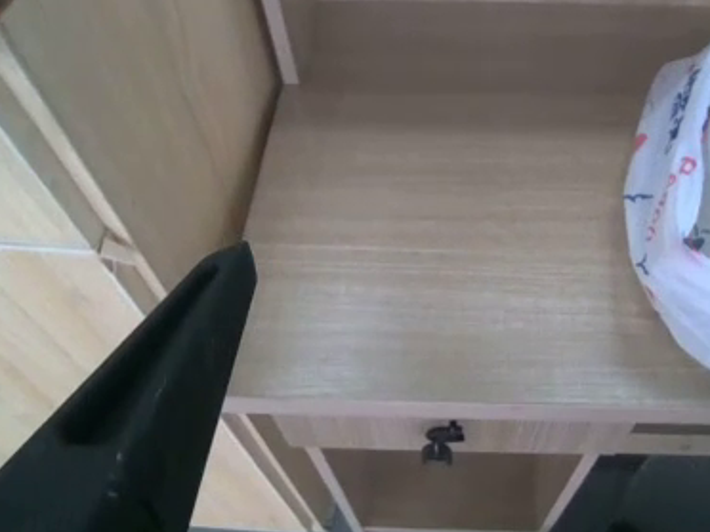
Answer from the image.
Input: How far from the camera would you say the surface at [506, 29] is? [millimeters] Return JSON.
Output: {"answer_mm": 636}
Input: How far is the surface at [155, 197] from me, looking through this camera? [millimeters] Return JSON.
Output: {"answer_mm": 418}
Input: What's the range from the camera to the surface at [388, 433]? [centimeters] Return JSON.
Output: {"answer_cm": 49.4}
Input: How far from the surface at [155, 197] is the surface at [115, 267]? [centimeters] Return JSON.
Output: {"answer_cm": 5.1}
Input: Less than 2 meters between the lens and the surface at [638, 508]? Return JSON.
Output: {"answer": true}
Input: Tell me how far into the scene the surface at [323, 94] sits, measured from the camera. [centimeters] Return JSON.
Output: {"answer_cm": 59.9}
